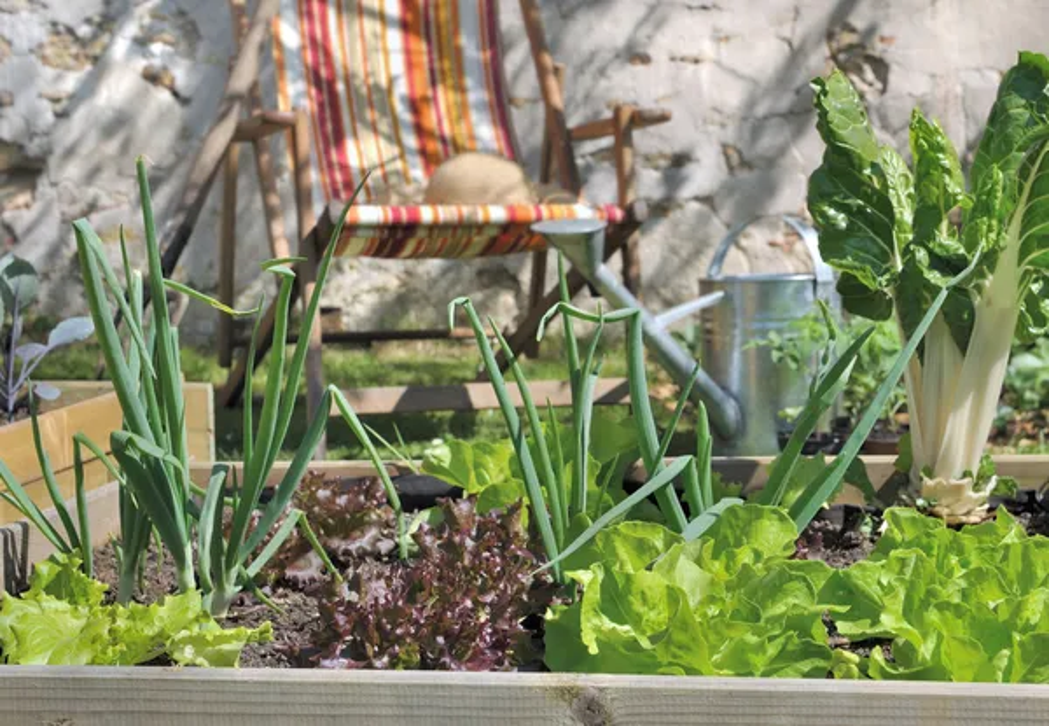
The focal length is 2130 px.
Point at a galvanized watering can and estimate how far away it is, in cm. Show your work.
Pixel: (724, 336)
Opposite edges: (549, 221), (805, 396)
Span in pixels = √((805 - 549)² + (396 - 221)²) = 310 px
Real span ≈ 46.5 cm
Depth = focal length · real span / span in pixels = 2130 · 46.5 / 310 = 319.5 cm
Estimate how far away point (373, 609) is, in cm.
177.0
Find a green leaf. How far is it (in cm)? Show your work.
Pixel: (854, 193)
Opposite edges: (834, 72), (869, 307)
Span in pixels = √((869 - 834)² + (307 - 72)²) = 238 px
Real span ≈ 23.5 cm
Depth = focal length · real span / span in pixels = 2130 · 23.5 / 238 = 210.3 cm
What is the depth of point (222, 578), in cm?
186.2
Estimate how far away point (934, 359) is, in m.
2.088
